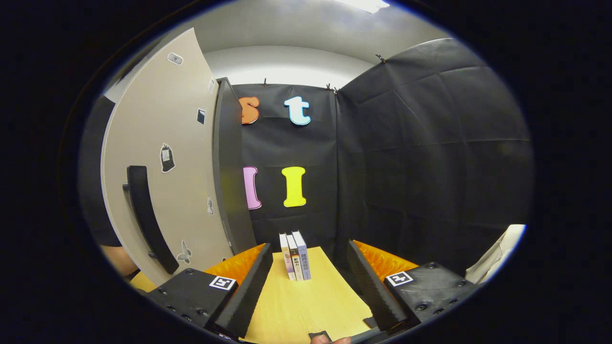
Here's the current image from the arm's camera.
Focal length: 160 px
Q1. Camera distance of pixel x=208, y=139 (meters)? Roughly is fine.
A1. About 0.34 meters from the camera.

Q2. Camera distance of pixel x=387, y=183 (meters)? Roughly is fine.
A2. About 0.69 meters from the camera.

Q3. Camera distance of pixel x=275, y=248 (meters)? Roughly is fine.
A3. About 0.97 meters from the camera.

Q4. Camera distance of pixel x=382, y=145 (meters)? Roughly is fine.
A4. About 0.70 meters from the camera.

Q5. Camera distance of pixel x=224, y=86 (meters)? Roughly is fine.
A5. About 0.36 meters from the camera.

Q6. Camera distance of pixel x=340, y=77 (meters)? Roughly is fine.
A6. About 1.16 meters from the camera.

